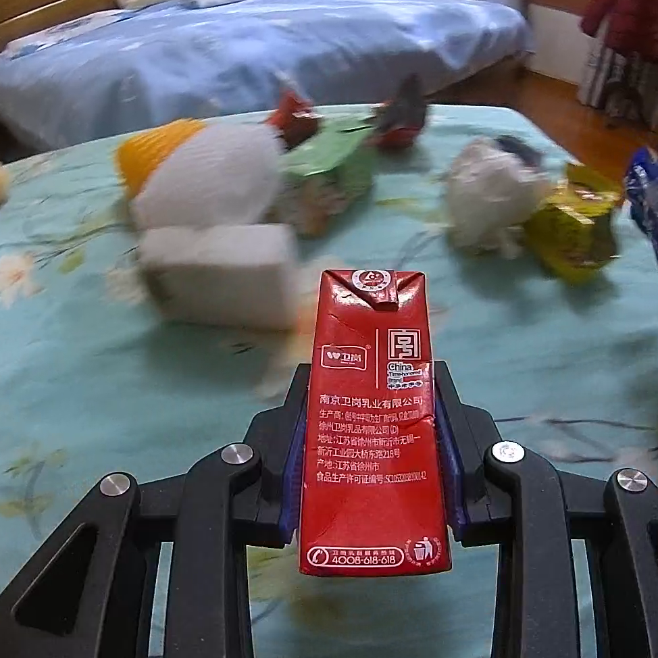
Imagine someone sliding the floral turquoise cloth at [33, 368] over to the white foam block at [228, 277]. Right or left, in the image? right
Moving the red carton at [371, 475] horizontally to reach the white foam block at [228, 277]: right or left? left
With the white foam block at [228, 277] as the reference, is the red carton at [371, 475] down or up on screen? down
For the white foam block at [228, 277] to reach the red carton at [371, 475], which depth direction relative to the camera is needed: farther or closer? closer
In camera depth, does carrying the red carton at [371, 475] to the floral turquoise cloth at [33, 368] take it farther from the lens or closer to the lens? farther
